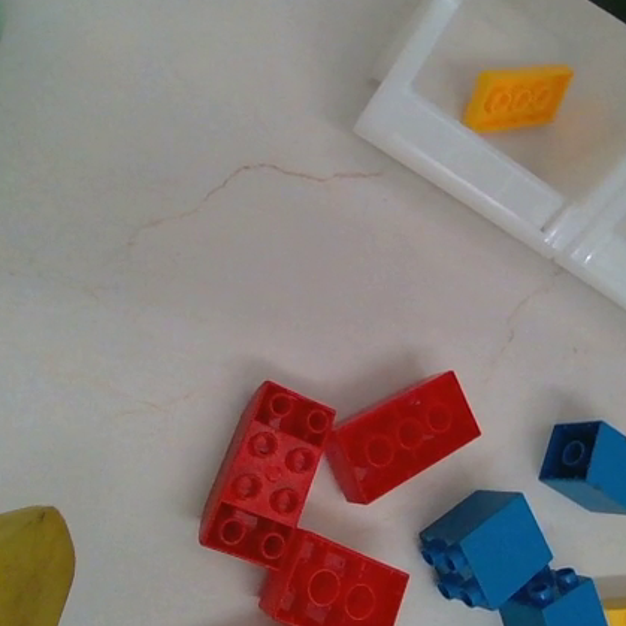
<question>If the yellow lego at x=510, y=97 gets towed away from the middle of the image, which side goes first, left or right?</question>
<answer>right</answer>
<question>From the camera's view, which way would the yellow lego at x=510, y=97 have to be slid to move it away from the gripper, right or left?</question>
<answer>right</answer>
